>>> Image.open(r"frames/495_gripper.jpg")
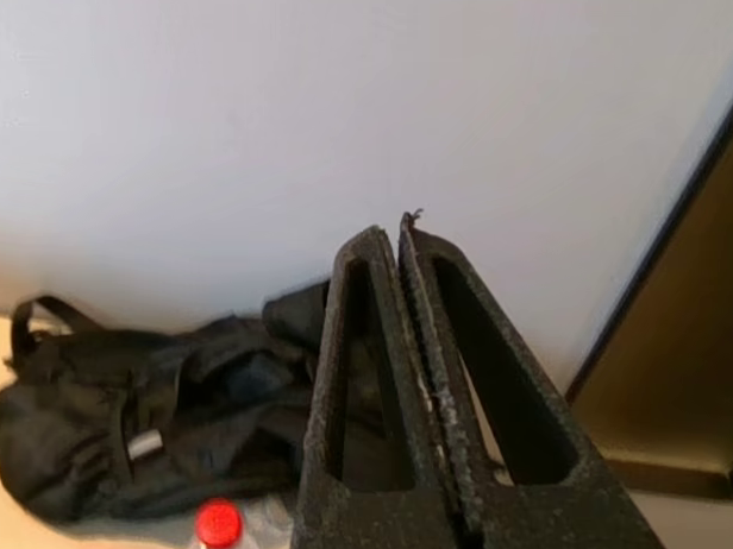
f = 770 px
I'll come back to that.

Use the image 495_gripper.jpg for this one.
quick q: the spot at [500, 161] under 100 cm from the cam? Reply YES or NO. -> YES
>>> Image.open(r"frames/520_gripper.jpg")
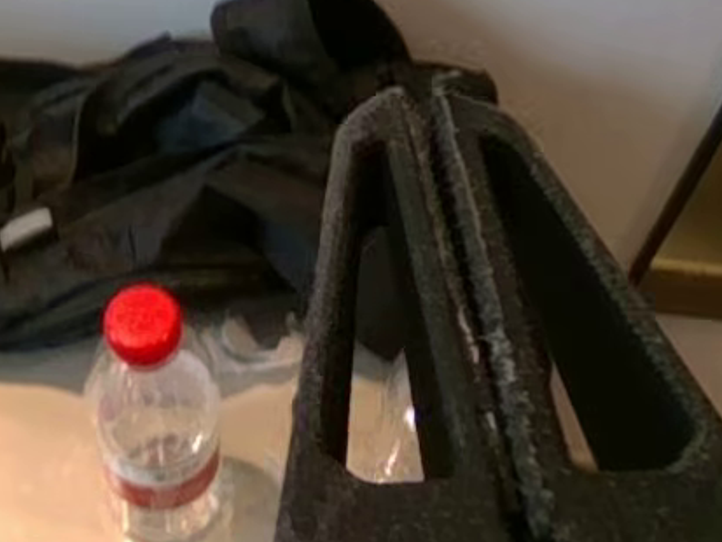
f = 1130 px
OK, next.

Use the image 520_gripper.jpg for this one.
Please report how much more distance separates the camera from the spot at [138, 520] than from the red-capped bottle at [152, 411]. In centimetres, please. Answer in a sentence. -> How much farther the spot at [138, 520] is than the red-capped bottle at [152, 411] from the camera: 11.2 cm.
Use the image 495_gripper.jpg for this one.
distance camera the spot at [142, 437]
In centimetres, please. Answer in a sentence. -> From where the picture was taken, the spot at [142, 437] is about 73.6 cm away.
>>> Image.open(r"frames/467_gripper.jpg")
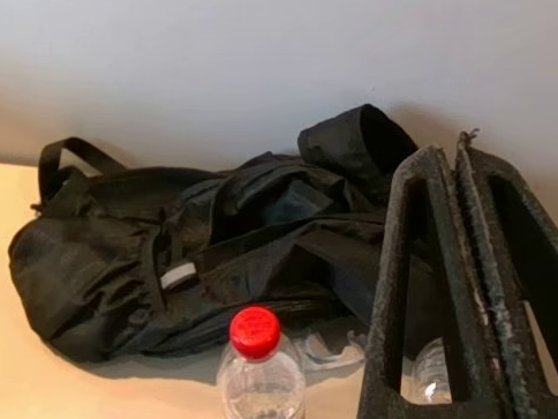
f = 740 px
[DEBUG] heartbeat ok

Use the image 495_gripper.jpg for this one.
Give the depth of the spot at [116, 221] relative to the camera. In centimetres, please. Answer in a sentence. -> Judging by eye, the spot at [116, 221] is 80.5 cm from the camera.
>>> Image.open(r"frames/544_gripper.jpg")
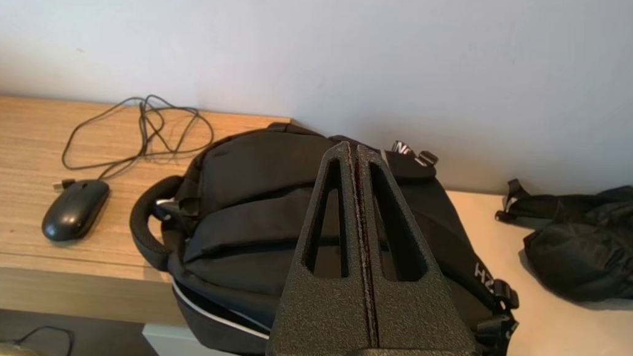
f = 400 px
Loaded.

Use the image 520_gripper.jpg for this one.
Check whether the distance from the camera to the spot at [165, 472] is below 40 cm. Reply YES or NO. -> NO
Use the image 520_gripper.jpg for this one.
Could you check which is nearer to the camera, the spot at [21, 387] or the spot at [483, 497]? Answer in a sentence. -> Out of the spot at [21, 387] and the spot at [483, 497], closest to the camera is the spot at [483, 497].
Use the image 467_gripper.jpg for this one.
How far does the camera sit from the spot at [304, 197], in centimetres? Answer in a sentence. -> Judging by eye, the spot at [304, 197] is 72.7 cm from the camera.
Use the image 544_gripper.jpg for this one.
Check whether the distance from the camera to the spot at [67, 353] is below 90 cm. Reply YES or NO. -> NO
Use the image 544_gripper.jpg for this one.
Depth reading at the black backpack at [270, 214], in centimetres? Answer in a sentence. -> The estimated depth of the black backpack at [270, 214] from the camera is 48.1 cm.
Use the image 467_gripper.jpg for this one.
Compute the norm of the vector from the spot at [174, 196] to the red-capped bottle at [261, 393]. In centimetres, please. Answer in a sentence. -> A straight line from the spot at [174, 196] to the red-capped bottle at [261, 393] would be 32.6 cm long.
